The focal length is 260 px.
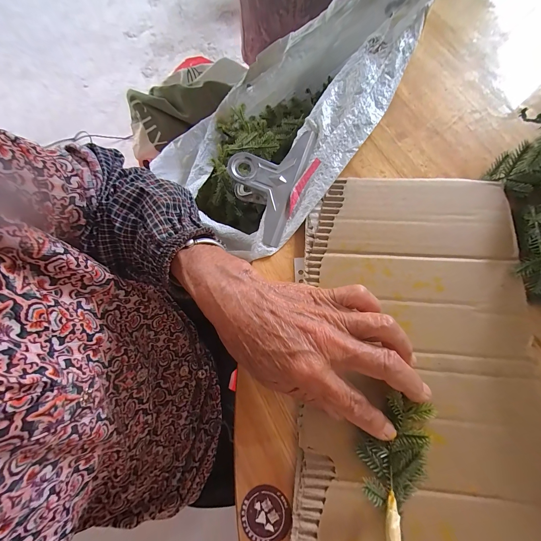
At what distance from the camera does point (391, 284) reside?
0.697 feet

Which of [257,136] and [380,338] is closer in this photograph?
[380,338]

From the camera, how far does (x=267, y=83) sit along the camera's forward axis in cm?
42.9

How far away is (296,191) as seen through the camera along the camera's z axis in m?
0.244

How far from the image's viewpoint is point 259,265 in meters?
0.232

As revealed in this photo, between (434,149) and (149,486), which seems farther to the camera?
(149,486)

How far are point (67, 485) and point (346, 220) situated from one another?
0.301 metres

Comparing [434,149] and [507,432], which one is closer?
[507,432]

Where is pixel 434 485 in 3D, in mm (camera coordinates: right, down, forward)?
(111, 145, 176)

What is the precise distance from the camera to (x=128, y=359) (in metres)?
0.252

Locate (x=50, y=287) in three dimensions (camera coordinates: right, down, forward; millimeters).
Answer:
(-161, 12, 191)

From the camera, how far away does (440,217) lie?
22.4 centimetres

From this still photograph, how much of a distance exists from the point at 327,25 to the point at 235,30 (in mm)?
1329

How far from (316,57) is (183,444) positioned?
0.580 metres

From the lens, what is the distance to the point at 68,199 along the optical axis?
0.687 feet

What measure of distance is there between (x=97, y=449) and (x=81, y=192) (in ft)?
0.701

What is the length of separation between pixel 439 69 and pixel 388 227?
0.678 ft

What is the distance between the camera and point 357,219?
229 mm

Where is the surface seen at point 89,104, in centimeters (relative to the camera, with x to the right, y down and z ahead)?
(-84.9, -77.8, 122.0)

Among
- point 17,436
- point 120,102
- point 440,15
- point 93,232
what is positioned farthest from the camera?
point 120,102

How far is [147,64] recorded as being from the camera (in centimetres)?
126.5

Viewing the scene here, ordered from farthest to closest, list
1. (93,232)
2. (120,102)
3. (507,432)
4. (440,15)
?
1. (120,102)
2. (440,15)
3. (93,232)
4. (507,432)

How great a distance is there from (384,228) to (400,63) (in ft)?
0.609
